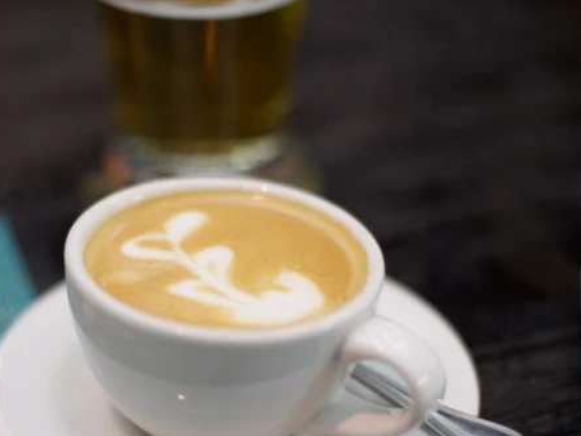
How far off is the white ceramic cup near column 239, row 361 from whoever took this picture? Report lengths in centimeters.
Answer:
42.0 centimetres
What's the z-distance of the coffee cup near column 233, row 311 from the camera? Report lengths in centimeters.
Answer:
44.0 centimetres
